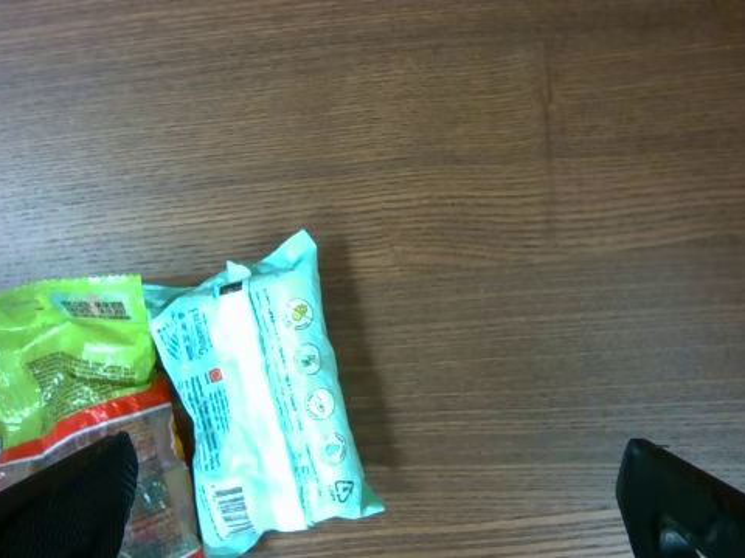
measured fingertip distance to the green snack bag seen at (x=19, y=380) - 20.8 cm
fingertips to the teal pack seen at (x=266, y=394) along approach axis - 9.5 cm
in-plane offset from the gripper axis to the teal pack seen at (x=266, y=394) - 4.6 cm to the left, then 5.8 cm down
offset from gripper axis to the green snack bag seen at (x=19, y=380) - 16.2 cm to the left, then 6.5 cm down
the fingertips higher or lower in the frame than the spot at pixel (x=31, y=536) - higher
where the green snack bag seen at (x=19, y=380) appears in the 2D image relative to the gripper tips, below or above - above
